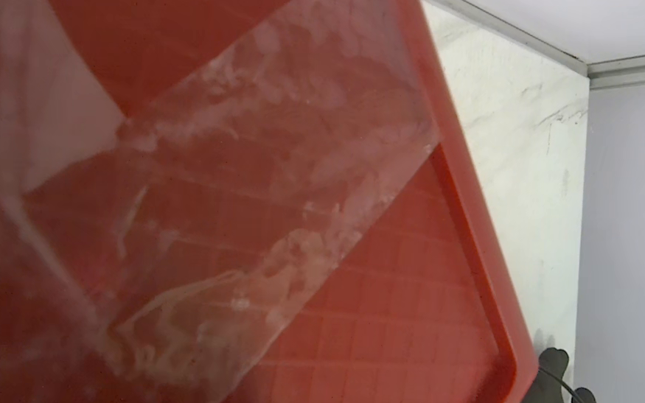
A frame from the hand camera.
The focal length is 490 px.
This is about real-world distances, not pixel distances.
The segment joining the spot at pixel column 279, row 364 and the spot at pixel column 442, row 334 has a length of 5.2 cm.
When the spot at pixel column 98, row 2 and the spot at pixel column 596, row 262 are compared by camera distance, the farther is the spot at pixel column 596, row 262.
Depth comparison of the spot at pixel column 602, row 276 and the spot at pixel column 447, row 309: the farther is the spot at pixel column 602, row 276.
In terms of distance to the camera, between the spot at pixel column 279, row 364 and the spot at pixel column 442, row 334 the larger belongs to the spot at pixel column 442, row 334.
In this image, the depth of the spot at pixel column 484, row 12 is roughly 54.9 cm.
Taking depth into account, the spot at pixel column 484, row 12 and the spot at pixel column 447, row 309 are 48.7 cm apart.
